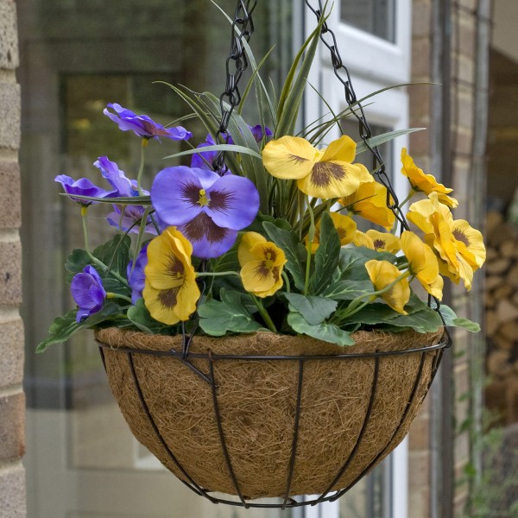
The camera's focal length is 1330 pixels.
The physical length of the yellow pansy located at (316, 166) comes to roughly 3.6 in.
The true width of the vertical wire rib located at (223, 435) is 0.1 in.
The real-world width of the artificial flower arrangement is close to 13.1 in.
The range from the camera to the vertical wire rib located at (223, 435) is 42.9 in.
